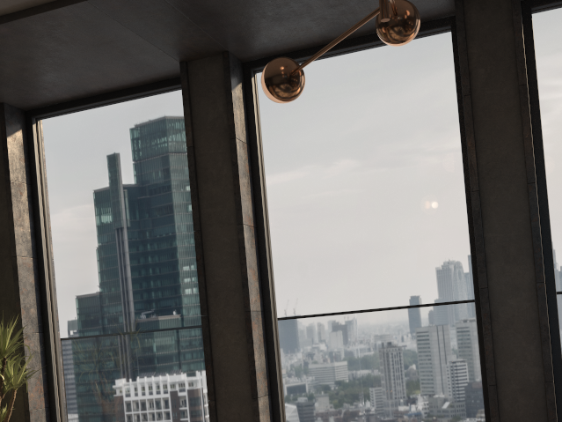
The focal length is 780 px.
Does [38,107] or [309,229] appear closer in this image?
[309,229]

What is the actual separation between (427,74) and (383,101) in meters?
0.33

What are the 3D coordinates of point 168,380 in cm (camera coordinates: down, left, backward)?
(128, 86, -578)

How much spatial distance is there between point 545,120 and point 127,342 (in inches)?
133

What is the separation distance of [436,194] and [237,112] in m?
1.49

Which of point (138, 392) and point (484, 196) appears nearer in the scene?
point (484, 196)

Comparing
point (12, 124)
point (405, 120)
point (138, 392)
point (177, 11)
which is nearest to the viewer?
point (177, 11)

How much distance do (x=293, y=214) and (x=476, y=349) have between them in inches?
62.2

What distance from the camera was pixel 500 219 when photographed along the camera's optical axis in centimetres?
487

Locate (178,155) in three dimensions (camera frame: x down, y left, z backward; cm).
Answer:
(-41, 78, -597)

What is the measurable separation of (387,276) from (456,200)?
67cm

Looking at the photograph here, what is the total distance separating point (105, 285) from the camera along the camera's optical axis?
6.06 m

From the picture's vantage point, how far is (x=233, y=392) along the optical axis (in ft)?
17.4

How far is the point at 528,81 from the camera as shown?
515cm

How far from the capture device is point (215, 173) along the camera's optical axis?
5.55m

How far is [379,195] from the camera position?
17.8 feet

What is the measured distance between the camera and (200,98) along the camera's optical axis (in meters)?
5.66

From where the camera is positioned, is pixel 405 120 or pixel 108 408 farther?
pixel 108 408

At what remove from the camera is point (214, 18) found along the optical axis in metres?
5.04

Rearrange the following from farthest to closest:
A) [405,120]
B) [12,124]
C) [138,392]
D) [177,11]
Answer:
1. [12,124]
2. [138,392]
3. [405,120]
4. [177,11]

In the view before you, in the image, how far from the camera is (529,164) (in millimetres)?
4825

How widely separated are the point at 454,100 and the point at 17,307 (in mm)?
3567

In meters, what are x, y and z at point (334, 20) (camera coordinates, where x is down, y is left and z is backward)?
(-1.21, -0.34, -5.26)
